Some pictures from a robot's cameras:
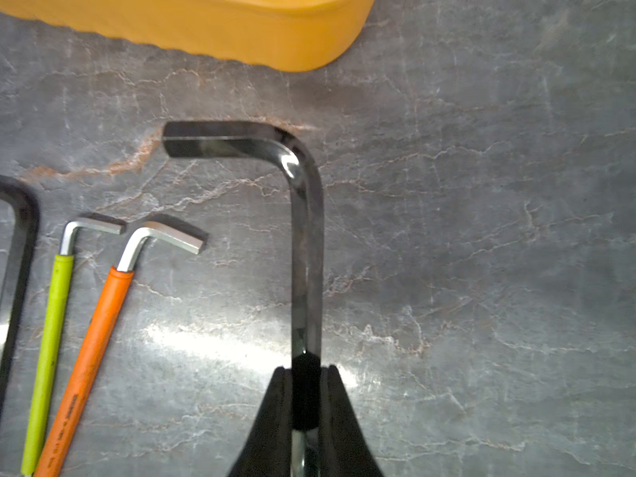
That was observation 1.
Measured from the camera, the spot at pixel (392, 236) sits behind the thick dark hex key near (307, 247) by 72 mm.
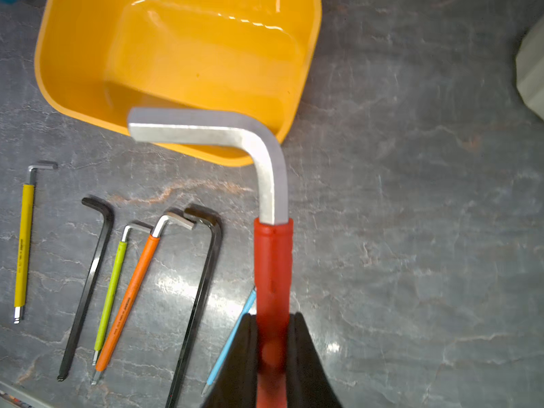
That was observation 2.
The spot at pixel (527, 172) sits 222 mm from the camera.
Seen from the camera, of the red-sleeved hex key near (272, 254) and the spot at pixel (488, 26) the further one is the spot at pixel (488, 26).
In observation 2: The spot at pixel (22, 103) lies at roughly 272 mm from the camera.
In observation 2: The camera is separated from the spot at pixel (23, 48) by 272 mm.
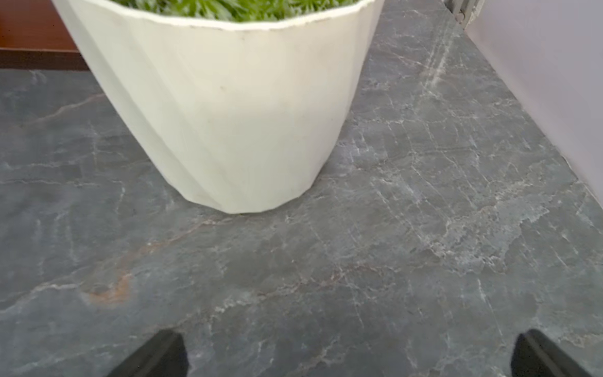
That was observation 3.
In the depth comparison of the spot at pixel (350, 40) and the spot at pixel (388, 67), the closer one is the spot at pixel (350, 40).
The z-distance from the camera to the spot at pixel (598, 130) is 284 mm.
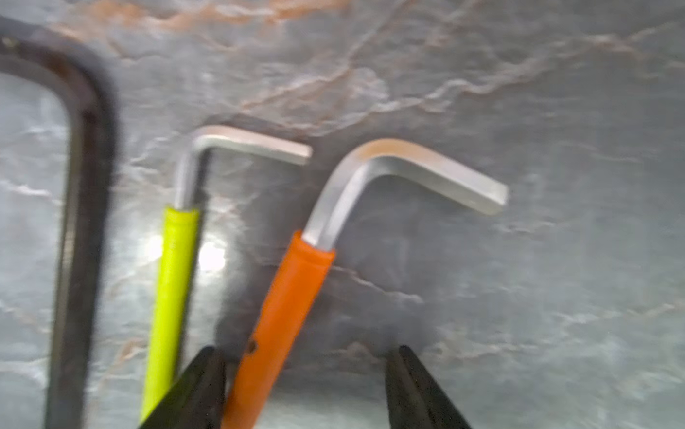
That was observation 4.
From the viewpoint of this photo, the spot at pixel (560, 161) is 90 mm away.
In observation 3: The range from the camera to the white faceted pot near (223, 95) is 123 mm.
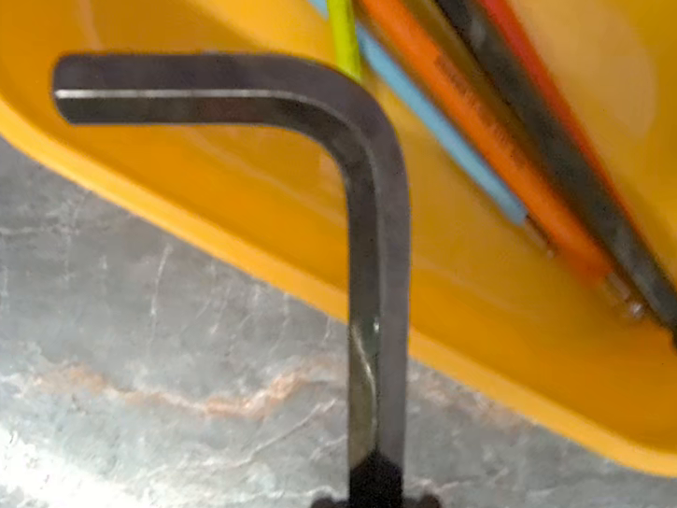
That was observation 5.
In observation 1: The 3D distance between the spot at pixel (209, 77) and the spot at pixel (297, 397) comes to 155 mm.
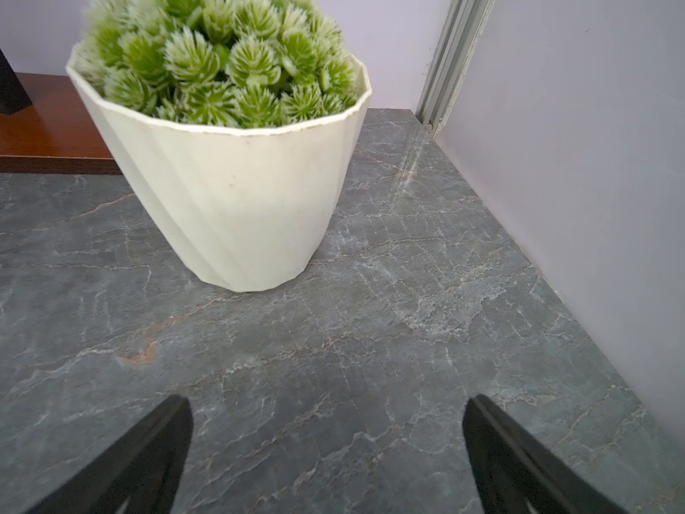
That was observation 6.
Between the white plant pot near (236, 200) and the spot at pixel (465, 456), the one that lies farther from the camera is the spot at pixel (465, 456).
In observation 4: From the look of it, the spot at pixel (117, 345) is 93 mm from the camera.
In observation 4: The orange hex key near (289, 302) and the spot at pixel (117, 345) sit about 57 mm from each other.
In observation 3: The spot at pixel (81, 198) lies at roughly 212 mm from the camera.
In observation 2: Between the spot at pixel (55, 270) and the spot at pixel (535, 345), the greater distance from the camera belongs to the spot at pixel (55, 270).
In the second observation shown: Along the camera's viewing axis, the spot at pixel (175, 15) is 248 mm out.
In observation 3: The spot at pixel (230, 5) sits 115 mm from the camera.
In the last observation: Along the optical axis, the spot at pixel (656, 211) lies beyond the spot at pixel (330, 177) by 100 mm.
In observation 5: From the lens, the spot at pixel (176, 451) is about 211 mm away.
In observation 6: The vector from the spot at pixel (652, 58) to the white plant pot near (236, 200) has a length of 334 mm.
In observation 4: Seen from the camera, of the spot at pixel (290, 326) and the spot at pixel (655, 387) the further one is the spot at pixel (655, 387).
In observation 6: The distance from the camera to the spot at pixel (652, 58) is 240 mm.
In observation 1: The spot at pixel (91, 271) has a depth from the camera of 146 mm.
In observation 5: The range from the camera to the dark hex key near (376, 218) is 83 mm.
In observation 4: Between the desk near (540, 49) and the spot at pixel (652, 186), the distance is 46 mm.
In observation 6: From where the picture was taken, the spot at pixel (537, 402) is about 194 mm away.
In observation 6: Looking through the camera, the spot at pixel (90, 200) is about 222 mm away.
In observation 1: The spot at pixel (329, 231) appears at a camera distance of 155 mm.
